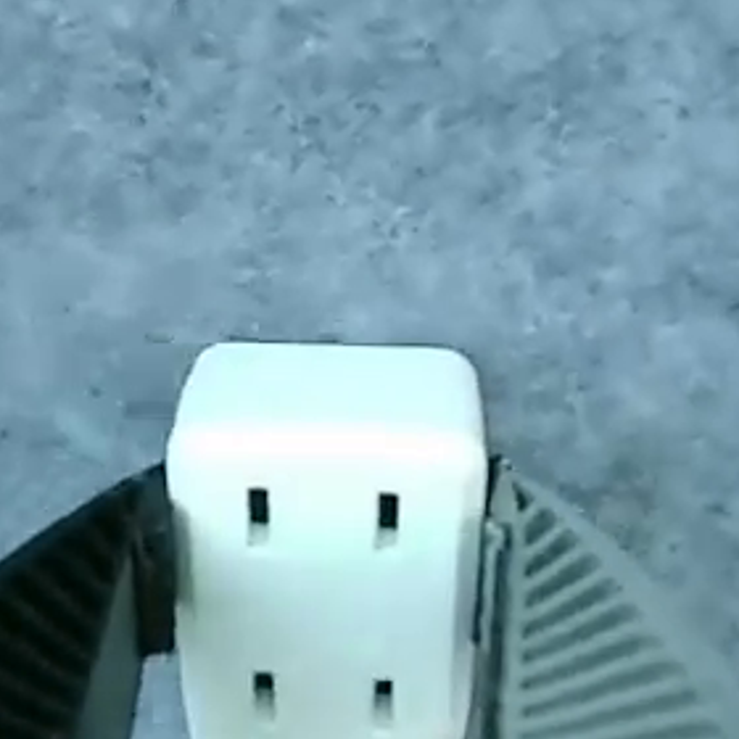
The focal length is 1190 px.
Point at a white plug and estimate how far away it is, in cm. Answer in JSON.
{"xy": [325, 468], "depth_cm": 11.2}
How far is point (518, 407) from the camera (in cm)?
12.9
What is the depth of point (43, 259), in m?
0.119
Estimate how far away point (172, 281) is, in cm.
12.1
